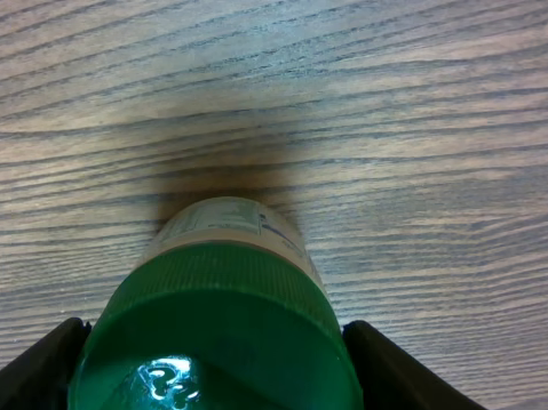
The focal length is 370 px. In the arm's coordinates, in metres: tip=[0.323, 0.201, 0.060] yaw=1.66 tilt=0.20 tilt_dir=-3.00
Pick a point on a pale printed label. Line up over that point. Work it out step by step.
Pale printed label: pixel (224, 218)
Going straight down, the gripper lands at: (227, 339)
Offset right in the image ≈ -0.001 m
Offset up in the image ≈ 0.024 m
Image right, in the arm's axes = (cos(yaw), sin(yaw)) = (cos(1.66), sin(1.66)) = (-0.089, 0.996)
Image up, in the arm's axes = (-sin(yaw), cos(yaw)) = (-0.996, -0.089)
Move = offset right · image right + offset up · image up = -0.001 · (-0.089, 0.996) + 0.024 · (-0.996, -0.089) = (-0.024, -0.003) m
New position = tip + move = (0.323, 0.201) + (-0.024, -0.003) = (0.299, 0.198) m
Length of the move = √((-0.024)² + (-0.003)²) = 0.024 m
Already lined up (within 0.02 m)? 0.024 ≥ 0.02, so no
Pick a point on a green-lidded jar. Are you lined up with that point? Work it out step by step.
Green-lidded jar: pixel (214, 337)
Going straight down, the gripper lands at: (227, 339)
Offset right in the image ≈ -0.002 m
Offset up in the image ≈ 0.014 m
Image right, in the arm's axes = (cos(yaw), sin(yaw)) = (cos(1.66), sin(1.66)) = (-0.089, 0.996)
Image up, in the arm's axes = (-sin(yaw), cos(yaw)) = (-0.996, -0.089)
Move = offset right · image right + offset up · image up = -0.002 · (-0.089, 0.996) + 0.014 · (-0.996, -0.089) = (-0.014, -0.003) m
New position = tip + move = (0.323, 0.201) + (-0.014, -0.003) = (0.309, 0.198) m
Length of the move = √((-0.014)² + (-0.003)²) = 0.014 m
Lined up (within 0.02 m)? 0.014 < 0.02, so yes
